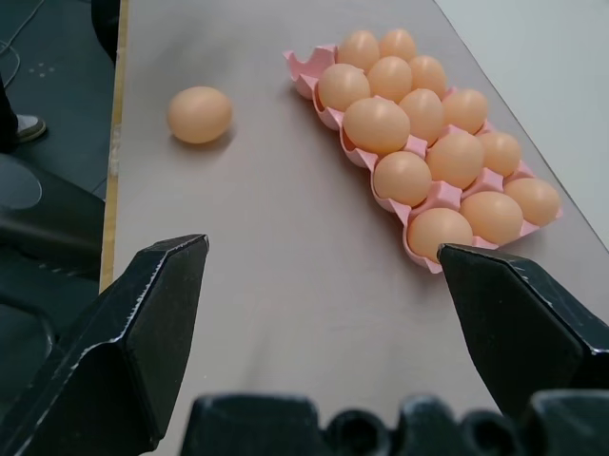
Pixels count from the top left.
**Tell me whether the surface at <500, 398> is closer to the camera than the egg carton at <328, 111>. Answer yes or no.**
Yes.

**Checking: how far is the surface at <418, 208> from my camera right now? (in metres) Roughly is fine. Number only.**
0.26

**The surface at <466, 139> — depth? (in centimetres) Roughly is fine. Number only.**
27

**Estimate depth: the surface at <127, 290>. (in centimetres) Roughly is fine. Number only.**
6

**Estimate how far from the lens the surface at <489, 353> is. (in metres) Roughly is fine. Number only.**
0.08

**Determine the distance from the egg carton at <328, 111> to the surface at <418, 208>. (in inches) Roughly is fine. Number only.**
4

